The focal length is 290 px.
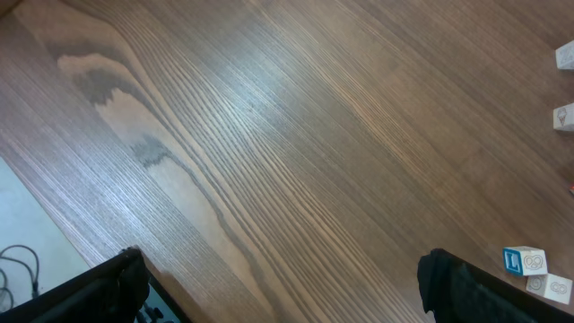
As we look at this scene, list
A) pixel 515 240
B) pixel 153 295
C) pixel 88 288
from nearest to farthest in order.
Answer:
pixel 88 288, pixel 153 295, pixel 515 240

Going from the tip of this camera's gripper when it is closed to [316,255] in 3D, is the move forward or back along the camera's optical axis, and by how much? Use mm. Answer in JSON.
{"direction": "forward", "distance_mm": 295}

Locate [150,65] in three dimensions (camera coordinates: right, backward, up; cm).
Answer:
(-20.4, -42.9, 14.3)

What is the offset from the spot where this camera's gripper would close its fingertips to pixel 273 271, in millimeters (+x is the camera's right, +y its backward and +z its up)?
(-19, -292, -112)

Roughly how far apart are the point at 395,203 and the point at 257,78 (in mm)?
262

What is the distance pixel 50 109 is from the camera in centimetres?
42.1

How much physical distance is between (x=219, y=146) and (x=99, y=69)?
218 mm

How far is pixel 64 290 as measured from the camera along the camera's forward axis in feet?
0.22

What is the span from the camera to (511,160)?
0.41 metres

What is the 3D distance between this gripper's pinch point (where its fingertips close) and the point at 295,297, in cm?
32.2

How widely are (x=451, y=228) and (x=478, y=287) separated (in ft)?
1.22

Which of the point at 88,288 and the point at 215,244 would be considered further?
the point at 215,244

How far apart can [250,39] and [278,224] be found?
0.27 metres

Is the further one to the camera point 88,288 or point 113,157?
point 113,157

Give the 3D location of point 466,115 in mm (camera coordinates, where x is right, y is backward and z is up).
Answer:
(256, -414, 67)

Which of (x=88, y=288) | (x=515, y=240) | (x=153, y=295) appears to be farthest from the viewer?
(x=515, y=240)

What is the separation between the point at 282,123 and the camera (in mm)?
415

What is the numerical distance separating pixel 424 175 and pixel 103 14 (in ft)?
1.75

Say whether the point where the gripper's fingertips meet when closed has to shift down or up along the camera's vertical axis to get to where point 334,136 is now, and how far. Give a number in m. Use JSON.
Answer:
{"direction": "up", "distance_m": 0.070}

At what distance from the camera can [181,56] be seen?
1.410 feet

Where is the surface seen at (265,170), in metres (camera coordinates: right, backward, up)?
(-0.032, -0.406, -0.012)

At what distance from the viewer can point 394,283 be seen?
0.38 m

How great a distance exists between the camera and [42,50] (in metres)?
0.43

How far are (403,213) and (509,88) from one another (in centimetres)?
24.3

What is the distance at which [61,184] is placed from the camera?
1.332 feet

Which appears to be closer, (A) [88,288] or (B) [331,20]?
(A) [88,288]

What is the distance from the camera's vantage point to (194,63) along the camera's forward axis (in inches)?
16.86
